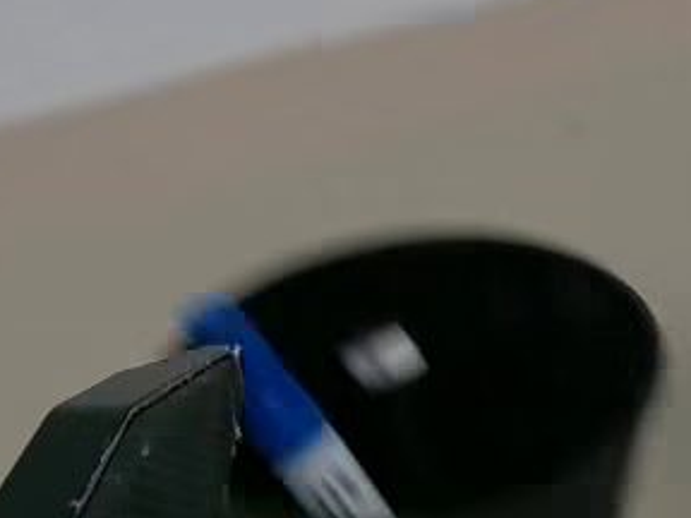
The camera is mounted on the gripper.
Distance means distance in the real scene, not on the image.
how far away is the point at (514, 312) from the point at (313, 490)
The distance is about 58 millimetres.
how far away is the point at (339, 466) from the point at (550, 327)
The distance is about 53 millimetres.
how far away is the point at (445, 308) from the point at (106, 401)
The distance is about 116 millimetres.
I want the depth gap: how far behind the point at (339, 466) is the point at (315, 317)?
It's 34 millimetres farther away.
